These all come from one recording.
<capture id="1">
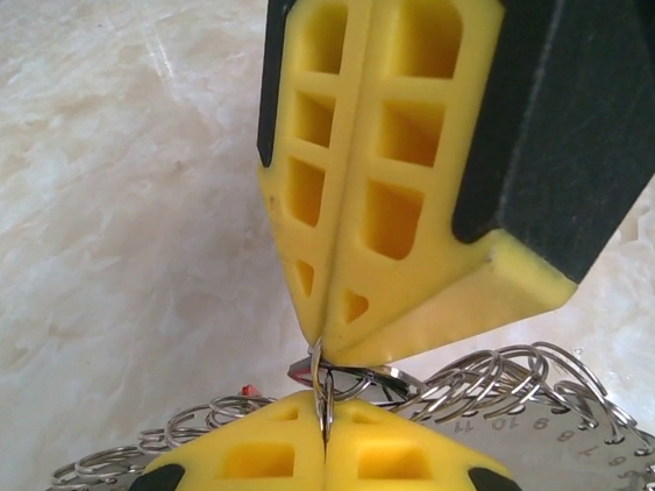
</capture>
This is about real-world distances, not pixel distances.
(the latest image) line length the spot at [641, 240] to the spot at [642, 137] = 9 inches
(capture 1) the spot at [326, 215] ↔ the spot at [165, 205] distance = 10 inches
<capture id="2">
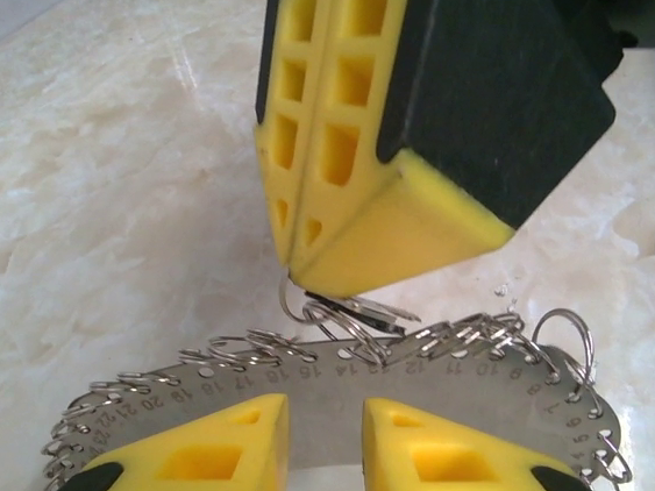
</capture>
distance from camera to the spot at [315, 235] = 3 inches
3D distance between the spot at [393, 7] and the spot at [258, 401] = 3 inches
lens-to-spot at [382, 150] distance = 3 inches
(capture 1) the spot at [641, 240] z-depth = 10 inches
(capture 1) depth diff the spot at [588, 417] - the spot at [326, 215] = 2 inches
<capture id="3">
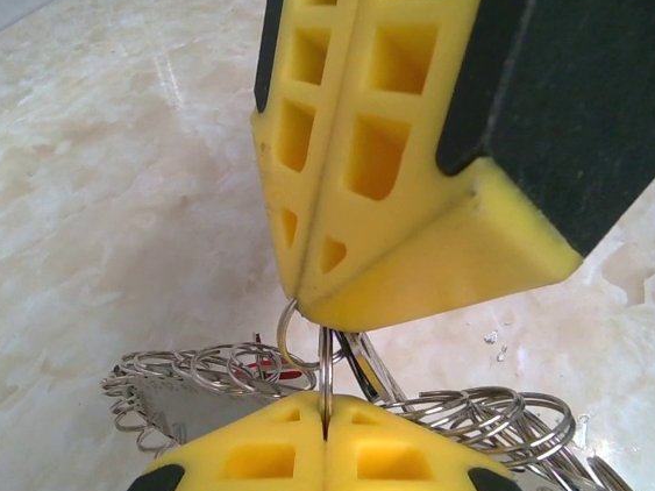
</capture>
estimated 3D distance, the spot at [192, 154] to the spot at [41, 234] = 5 inches
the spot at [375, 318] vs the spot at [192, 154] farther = the spot at [192, 154]
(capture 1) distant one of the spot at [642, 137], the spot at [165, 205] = the spot at [165, 205]
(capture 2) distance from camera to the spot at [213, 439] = 3 inches
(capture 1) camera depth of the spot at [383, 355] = 3 inches
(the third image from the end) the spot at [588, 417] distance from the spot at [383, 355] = 3 inches
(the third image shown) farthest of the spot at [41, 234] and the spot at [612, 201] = the spot at [41, 234]
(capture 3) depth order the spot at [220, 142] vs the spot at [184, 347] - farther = the spot at [220, 142]
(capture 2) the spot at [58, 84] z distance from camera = 17 inches
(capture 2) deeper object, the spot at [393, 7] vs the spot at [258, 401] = the spot at [258, 401]
